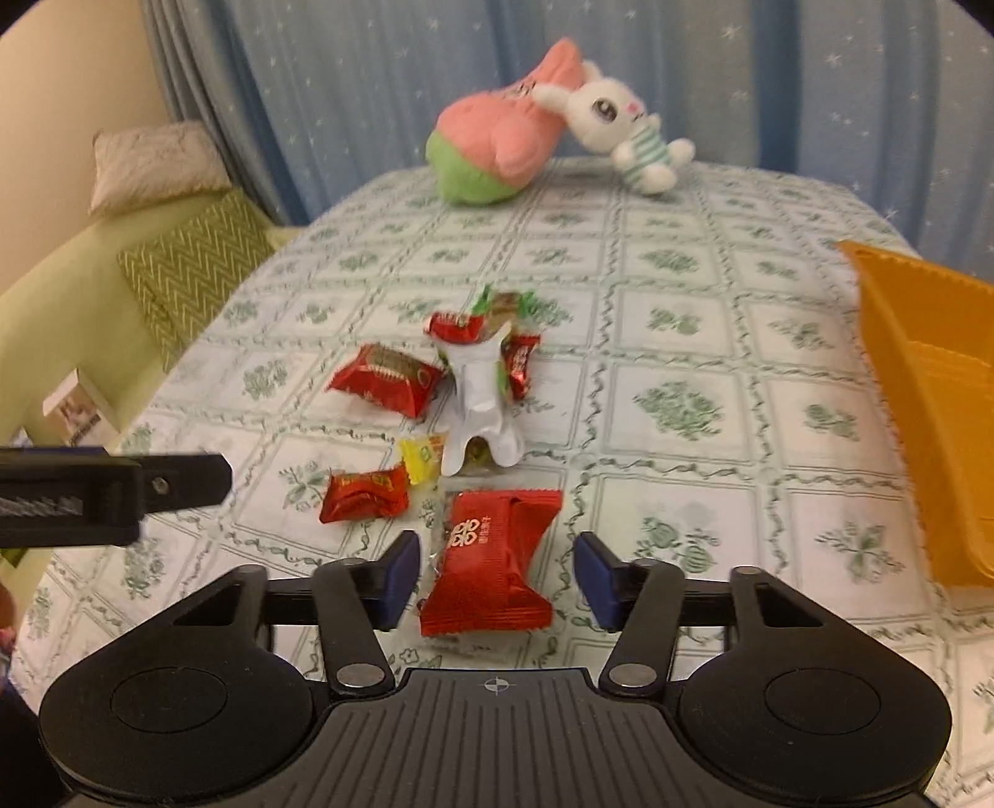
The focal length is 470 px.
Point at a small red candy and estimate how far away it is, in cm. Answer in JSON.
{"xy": [367, 495], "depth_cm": 22.2}
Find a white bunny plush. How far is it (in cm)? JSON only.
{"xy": [620, 137], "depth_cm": 42.1}
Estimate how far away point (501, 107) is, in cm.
41.9
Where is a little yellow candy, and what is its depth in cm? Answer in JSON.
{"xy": [423, 457], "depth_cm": 23.5}
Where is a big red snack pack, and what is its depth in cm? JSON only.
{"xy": [491, 560], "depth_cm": 15.6}
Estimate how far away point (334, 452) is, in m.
0.265
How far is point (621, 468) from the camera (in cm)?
22.9
